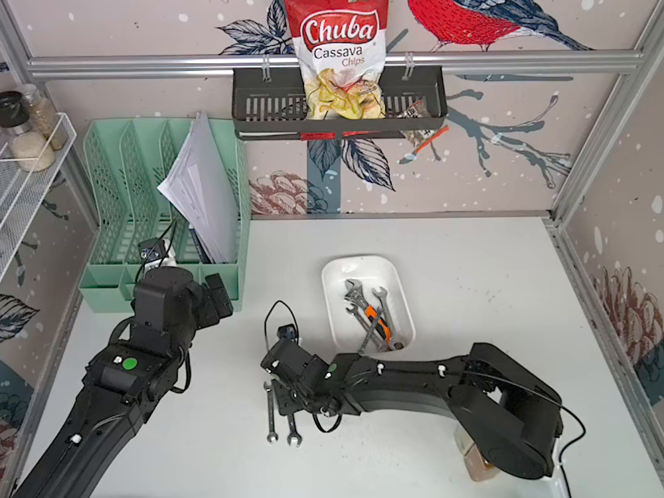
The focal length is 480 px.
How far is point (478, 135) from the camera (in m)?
1.140
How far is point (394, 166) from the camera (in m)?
1.199
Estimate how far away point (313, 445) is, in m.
0.864
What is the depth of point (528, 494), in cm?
58.2
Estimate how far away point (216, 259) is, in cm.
104.8
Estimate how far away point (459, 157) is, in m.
1.184
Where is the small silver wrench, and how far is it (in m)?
(271, 437), 0.877 m
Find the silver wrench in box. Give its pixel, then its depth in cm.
(370, 328), 101.4 cm
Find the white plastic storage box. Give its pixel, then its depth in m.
(370, 308), 1.039 m
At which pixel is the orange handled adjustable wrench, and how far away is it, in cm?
(354, 292), 107.0 cm
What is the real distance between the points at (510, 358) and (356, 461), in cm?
42.2
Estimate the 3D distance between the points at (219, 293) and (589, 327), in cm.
80.9
